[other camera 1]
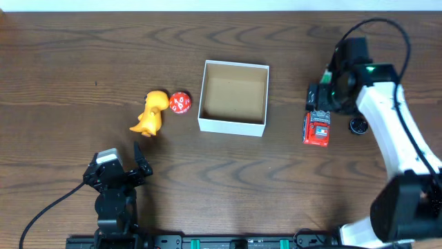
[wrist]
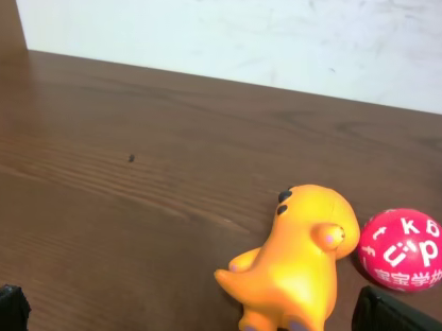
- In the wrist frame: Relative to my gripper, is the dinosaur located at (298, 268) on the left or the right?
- right
